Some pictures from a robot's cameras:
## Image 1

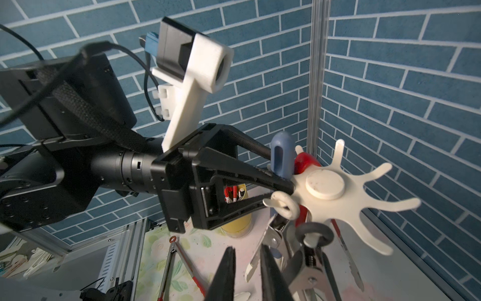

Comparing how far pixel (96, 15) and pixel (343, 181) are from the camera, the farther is pixel (96, 15).
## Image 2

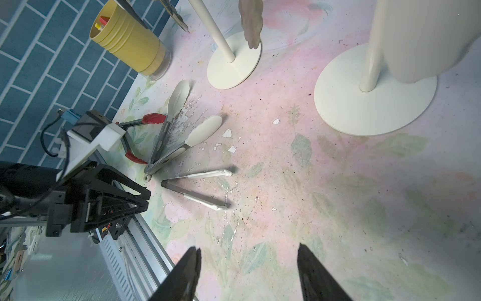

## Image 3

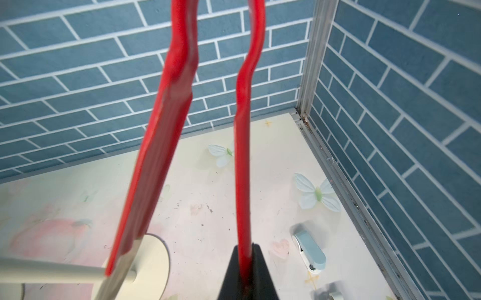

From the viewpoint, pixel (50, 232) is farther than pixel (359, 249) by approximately 7 cm.
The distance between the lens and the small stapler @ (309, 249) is 29 cm.
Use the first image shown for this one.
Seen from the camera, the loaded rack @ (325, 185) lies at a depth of 14 cm.
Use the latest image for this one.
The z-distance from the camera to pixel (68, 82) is 38 cm.
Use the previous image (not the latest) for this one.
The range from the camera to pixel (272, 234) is 25 cm.
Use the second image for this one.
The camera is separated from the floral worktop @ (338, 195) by 23 cm.
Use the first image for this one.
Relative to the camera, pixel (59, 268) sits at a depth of 57 cm.
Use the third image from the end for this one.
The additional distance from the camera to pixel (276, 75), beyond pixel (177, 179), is 41 cm.
